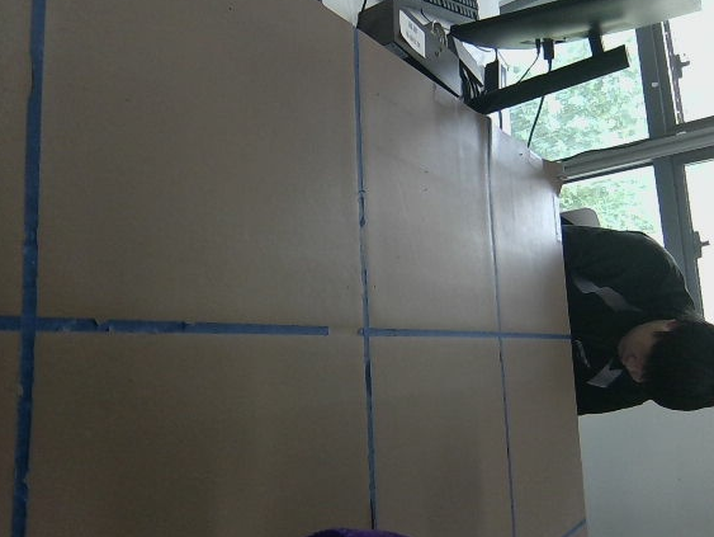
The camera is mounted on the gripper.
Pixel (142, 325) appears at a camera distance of 46.0 cm.
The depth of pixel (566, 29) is 97.2 cm.
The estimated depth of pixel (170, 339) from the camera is 48.0 cm.
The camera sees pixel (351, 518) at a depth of 63.7 cm.
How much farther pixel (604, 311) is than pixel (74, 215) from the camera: 115.9 cm.
